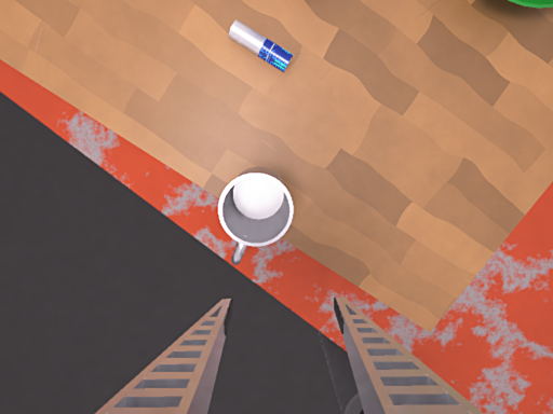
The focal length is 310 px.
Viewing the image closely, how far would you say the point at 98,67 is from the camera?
1.143 ft

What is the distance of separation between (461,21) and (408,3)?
65 millimetres

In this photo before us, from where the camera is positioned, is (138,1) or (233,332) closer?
(138,1)

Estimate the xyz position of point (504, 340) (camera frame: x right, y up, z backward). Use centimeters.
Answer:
(31.8, -18.5, -43.3)

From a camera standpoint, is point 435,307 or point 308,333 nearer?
point 435,307

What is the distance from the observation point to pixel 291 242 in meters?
0.394

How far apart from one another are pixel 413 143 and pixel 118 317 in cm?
131.3

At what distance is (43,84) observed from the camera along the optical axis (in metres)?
0.350

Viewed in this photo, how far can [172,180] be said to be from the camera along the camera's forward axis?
0.376 metres

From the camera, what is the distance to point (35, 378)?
130.3cm

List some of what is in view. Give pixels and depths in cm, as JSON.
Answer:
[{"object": "battery", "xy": [259, 45], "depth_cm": 33.1}, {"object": "mug", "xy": [255, 209], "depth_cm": 38.0}]

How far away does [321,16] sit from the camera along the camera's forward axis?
13.65 inches

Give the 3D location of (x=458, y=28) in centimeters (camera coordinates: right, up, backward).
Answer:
(20.7, 20.3, -35.4)

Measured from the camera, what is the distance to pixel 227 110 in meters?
0.362

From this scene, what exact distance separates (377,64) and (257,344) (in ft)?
4.017

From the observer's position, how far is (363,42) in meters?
0.353

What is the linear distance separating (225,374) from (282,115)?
4.236 ft

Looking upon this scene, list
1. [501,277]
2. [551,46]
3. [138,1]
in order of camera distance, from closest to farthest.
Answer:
[138,1]
[551,46]
[501,277]
